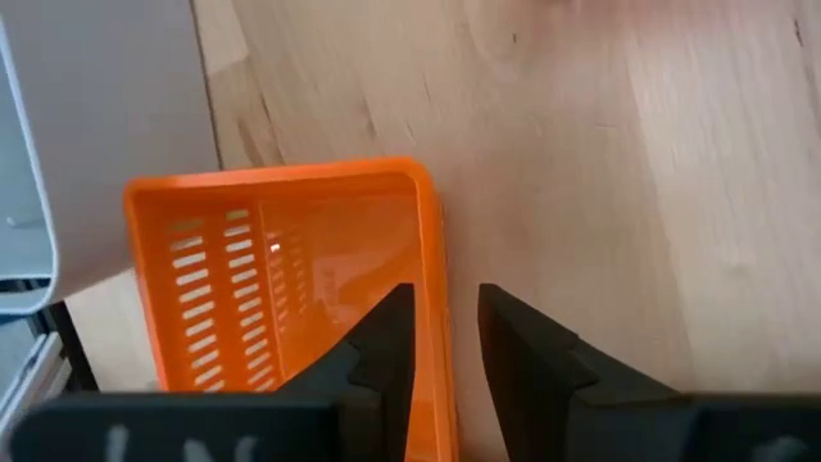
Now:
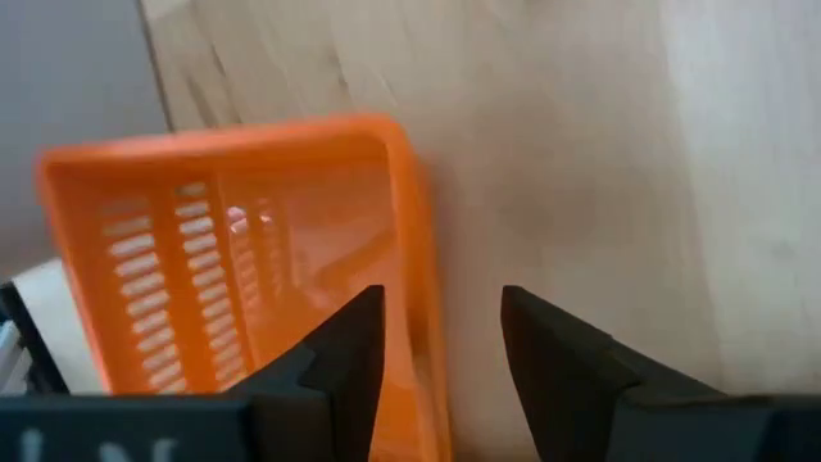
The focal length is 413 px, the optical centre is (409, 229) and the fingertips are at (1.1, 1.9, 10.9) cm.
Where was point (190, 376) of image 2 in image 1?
[228, 378]
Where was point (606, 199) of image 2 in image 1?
[591, 225]
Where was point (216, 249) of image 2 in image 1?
[254, 267]
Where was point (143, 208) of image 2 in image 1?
[199, 229]
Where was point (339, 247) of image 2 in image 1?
[359, 267]
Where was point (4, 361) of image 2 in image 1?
[48, 367]
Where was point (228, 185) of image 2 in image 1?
[268, 212]
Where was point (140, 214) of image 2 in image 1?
[197, 235]
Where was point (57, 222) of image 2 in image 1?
[136, 238]
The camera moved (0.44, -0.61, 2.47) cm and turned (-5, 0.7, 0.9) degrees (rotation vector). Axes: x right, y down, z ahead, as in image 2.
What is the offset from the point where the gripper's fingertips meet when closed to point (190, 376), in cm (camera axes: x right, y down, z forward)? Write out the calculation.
Match in image 1: (228, 378)
Lens distortion: small
With the camera's turn undone = (228, 378) rotated by (5, -0.7, -0.9) degrees = (229, 342)
Shift in x = 229 − 190 = 39 px
Pixels from centre = 229 − 409 = -180 px
Depth = (focal length × move right − pixels from centre × move ahead) ÷ shift = (413 × 0.44 − (-180) × 2.47) ÷ 39 = (181.72 − (-444.6)) ÷ 39 = 626.32 ÷ 39 = 16.1 cm
Right of the camera = (x − centre x) × depth ÷ focal length = (190 − 409) × 16.1 ÷ 413 = -8.5 cm
Down from the camera = (y − centre y) × depth ÷ focal length = (376 − 229) × 16.1 ÷ 413 = 5.7 cm
Offset = (right, down, depth) − fingertips = (-8.5, 5.7, 16.1) − (1.1, 1.9, 10.9) = (-9.6, 3.8, 5.2) cm
If I closed now, would that point be between the fingertips? no
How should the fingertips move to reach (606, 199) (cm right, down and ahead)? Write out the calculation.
Match in image 1: (591, 225)
Lens distortion: small
With the camera's turn undone = (591, 225) rotated by (5, -0.7, -0.9) degrees = (586, 186)
Shift in x = 586 − 606 = -20 px
Pixels from centre = 586 − 409 = 177 px
Depth = (focal length × move right − pixels from centre × move ahead) ÷ shift = (413 × 0.44 − 177 × 2.47) ÷ (-20) = (181.72 − 437.19) ÷ (-20) = -255.47 ÷ (-20) = 12.8 cm
Right of the camera = (x − centre x) × depth ÷ focal length = (606 − 409) × 12.8 ÷ 413 = 6.1 cm
Down from the camera = (y − centre y) × depth ÷ focal length = (199 − 229) × 12.8 ÷ 413 = -0.9 cm
Offset = (right, down, depth) − fingertips = (6.1, -0.9, 12.8) − (1.1, 1.9, 10.9) = (5.0, -2.8, 1.9) cm
If I closed now, would that point be between the fingertips? no
